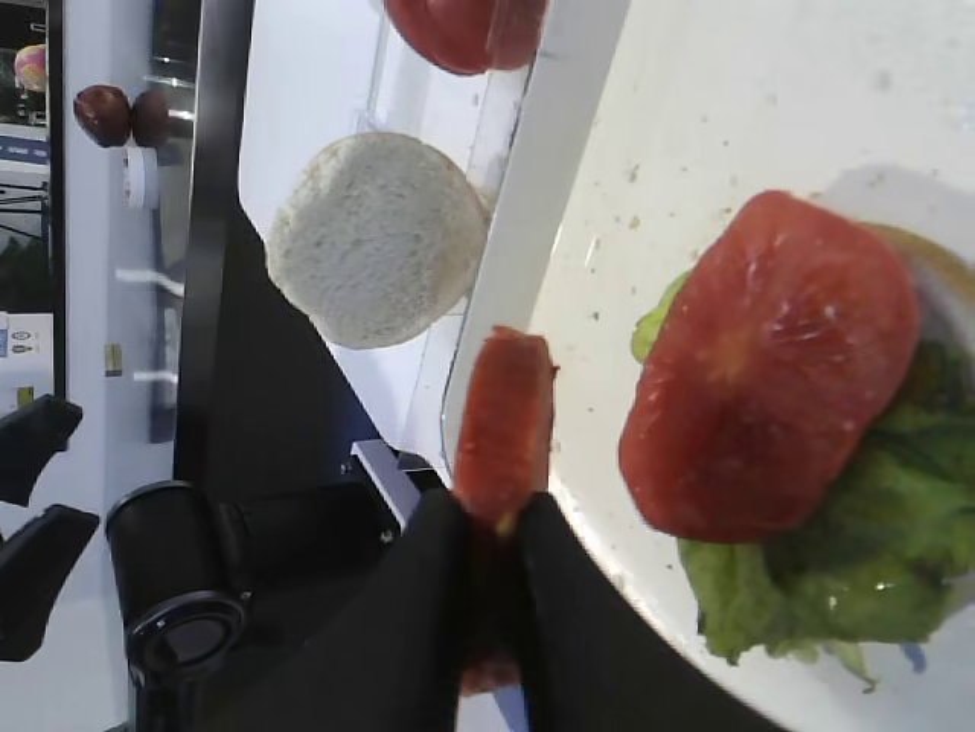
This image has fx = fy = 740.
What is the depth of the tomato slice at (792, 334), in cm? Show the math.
Physical size ≈ 7.9 cm
Edge pixels: (664, 531), (862, 227)
Apparent size = √((862 − 664)² + (531 − 227)²) = 363 px
Distance = focal length × physical size / apparent size = 740 × 7.9 / 363 = 16.1 cm
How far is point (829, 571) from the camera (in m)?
0.149
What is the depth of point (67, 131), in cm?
131.8
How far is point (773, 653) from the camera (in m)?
0.167
